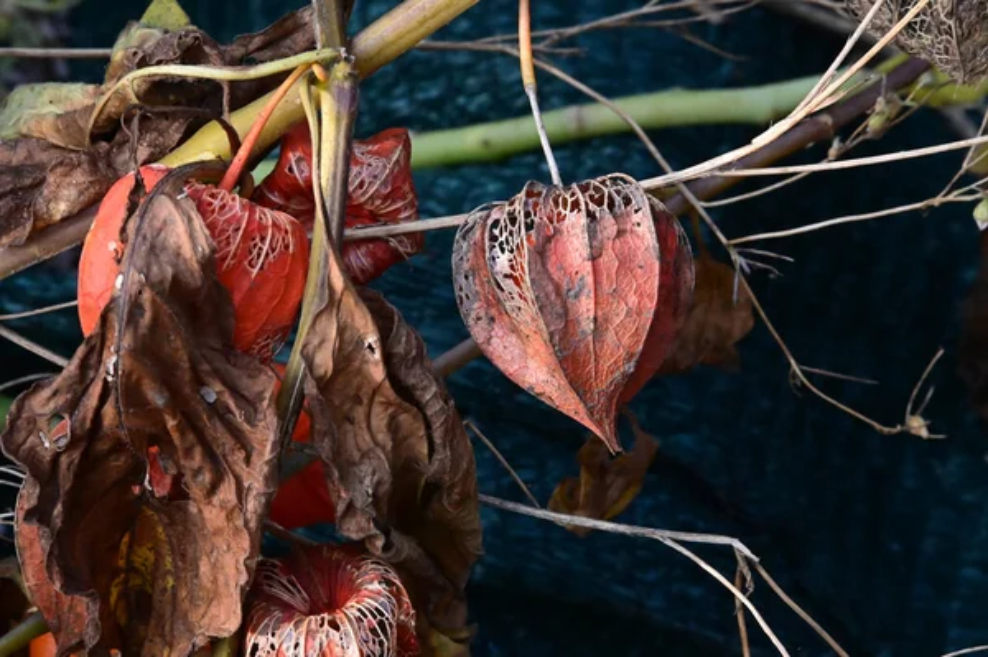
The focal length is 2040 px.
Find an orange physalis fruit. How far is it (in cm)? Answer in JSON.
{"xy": [107, 246], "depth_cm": 37.2}
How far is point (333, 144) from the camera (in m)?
0.379
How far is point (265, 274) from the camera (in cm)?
37.9
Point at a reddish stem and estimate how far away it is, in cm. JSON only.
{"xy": [257, 130], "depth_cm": 38.9}
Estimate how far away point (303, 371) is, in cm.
36.5
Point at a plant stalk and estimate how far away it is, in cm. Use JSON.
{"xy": [323, 234], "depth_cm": 37.4}
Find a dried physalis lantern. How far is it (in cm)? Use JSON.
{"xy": [565, 290], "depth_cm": 38.4}
